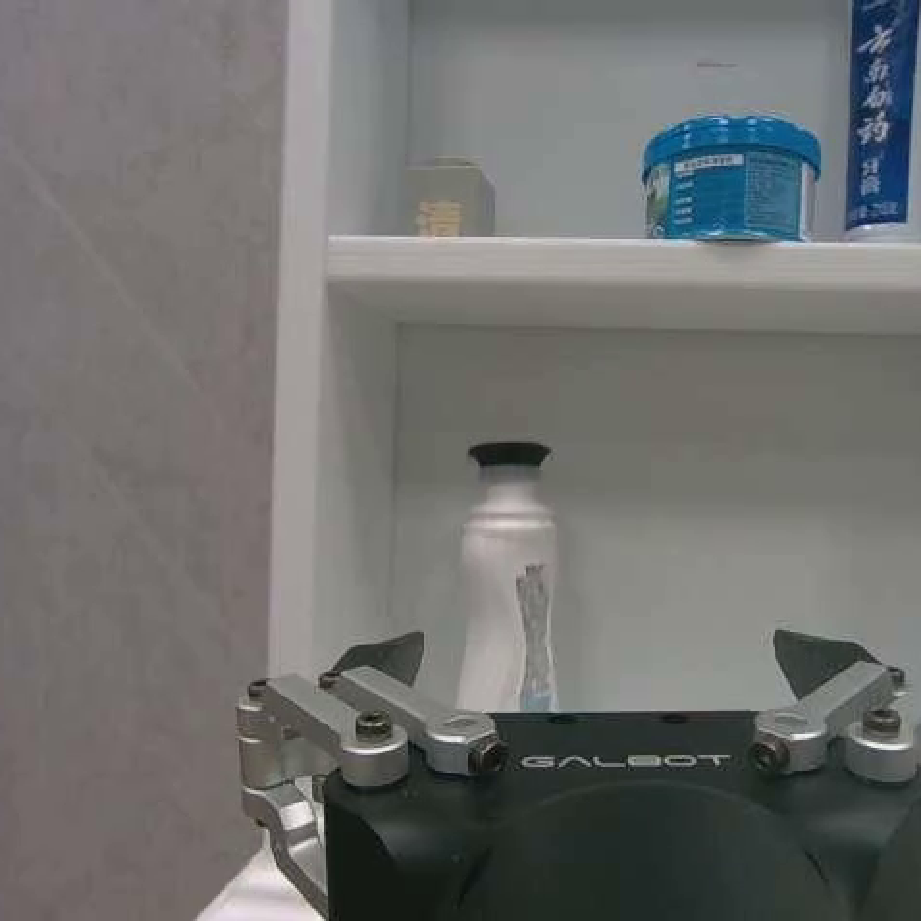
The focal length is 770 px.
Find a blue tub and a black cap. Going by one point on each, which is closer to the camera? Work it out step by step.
Blue tub: at (731, 178), depth ≈ 26.6 cm
Black cap: at (511, 455), depth ≈ 31.3 cm
Depths: 26.6 < 31.3
Closer to the camera: blue tub
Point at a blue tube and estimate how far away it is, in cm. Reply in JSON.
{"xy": [885, 114], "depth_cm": 32.2}
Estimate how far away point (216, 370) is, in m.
0.40
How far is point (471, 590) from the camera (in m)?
0.31
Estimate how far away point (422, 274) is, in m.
0.28
